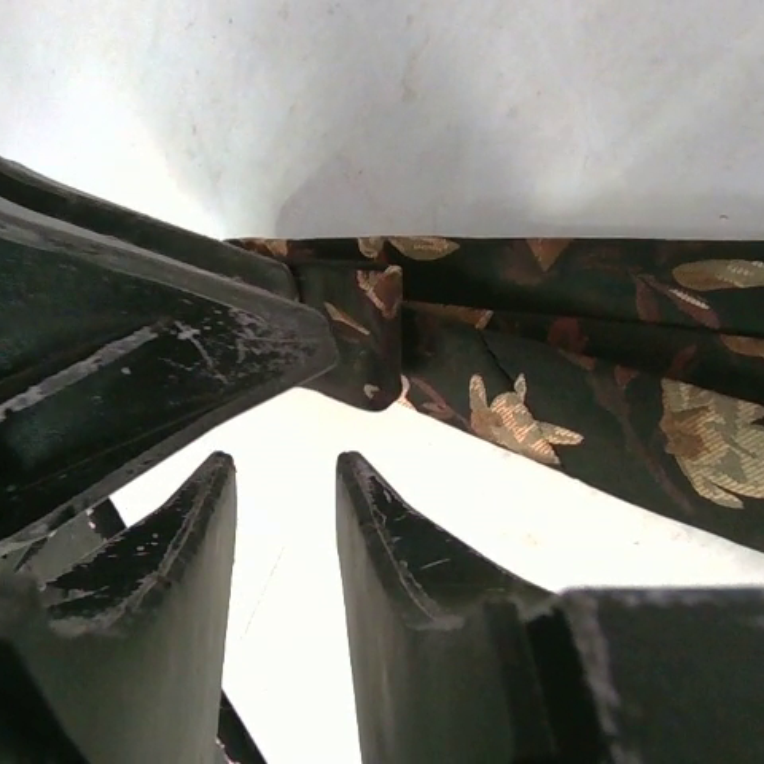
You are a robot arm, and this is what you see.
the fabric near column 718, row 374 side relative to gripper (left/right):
Right.
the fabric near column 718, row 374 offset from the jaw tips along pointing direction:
13 mm.
